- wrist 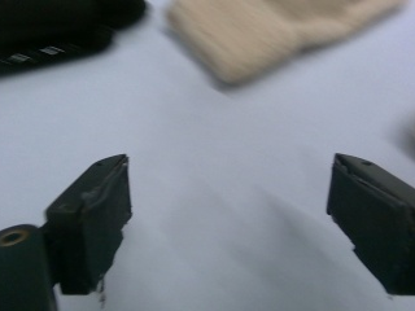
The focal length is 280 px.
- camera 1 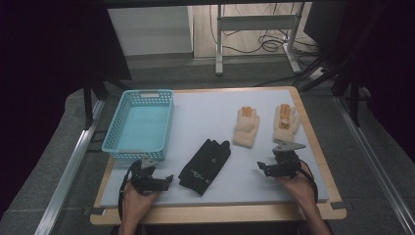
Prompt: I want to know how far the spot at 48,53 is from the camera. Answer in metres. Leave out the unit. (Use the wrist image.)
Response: 0.168

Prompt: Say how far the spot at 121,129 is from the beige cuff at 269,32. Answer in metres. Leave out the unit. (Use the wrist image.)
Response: 0.102

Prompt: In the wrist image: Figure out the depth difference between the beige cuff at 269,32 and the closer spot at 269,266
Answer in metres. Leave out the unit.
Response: 0.049

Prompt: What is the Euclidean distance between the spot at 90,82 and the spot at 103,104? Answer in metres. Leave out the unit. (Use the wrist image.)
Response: 0.020

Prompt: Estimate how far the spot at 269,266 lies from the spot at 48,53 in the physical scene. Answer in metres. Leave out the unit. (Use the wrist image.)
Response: 0.170

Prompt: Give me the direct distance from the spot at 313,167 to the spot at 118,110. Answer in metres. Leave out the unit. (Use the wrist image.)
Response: 0.109

